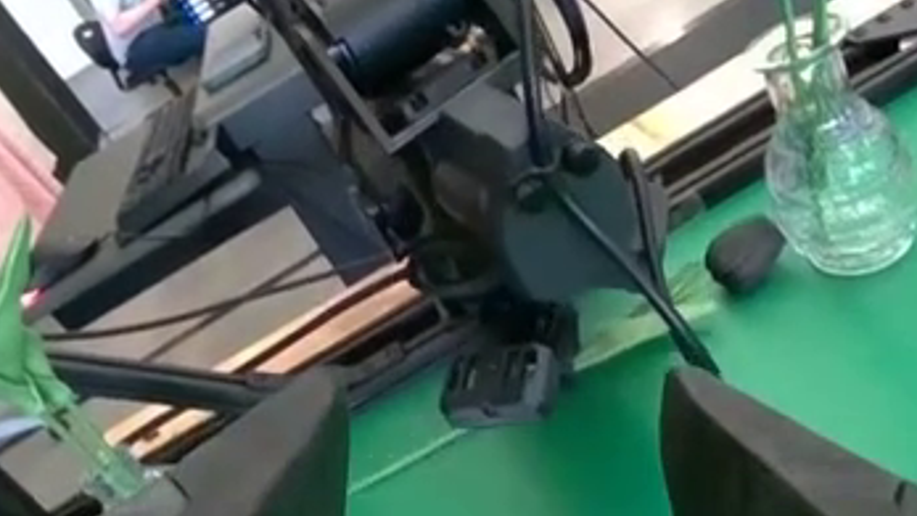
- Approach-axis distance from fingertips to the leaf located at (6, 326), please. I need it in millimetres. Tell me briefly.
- Around 236 mm forward.
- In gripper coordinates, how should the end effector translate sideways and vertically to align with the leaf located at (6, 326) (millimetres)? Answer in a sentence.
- It's 192 mm left and 99 mm down in the gripper's frame.
